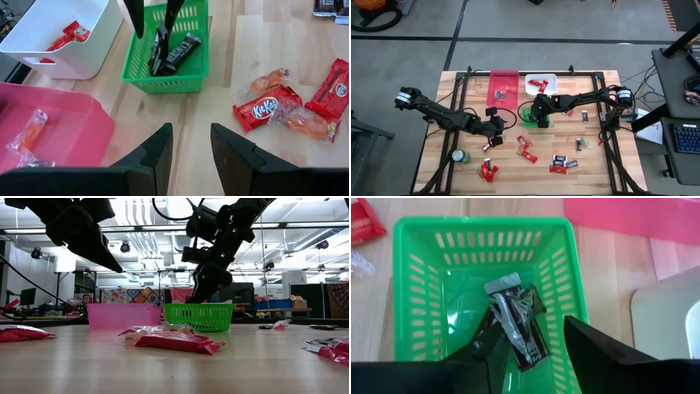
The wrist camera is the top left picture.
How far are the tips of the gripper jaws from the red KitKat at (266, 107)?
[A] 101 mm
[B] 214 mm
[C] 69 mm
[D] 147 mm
D
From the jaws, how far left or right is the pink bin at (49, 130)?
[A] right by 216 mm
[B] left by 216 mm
B
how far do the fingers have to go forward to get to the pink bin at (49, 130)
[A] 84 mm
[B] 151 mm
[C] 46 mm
B
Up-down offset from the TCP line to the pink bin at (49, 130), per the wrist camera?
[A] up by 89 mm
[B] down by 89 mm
B
